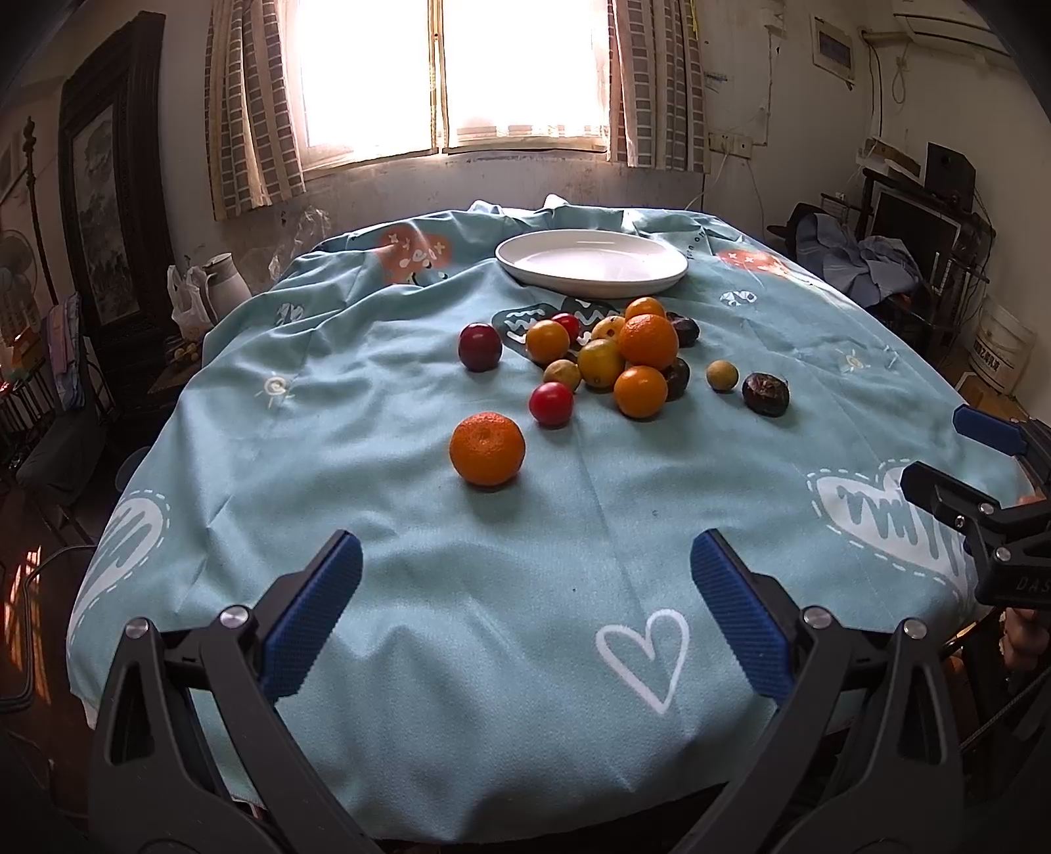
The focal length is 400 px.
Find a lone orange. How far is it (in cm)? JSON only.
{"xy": [487, 449], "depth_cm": 22.7}
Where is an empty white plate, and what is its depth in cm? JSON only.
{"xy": [592, 260], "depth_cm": 54.3}
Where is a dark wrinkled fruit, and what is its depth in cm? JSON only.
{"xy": [766, 393], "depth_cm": 28.0}
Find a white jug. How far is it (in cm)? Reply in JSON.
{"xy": [224, 283], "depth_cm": 79.9}
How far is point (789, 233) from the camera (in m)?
1.12
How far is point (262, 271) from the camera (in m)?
1.10
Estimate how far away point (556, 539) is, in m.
0.21
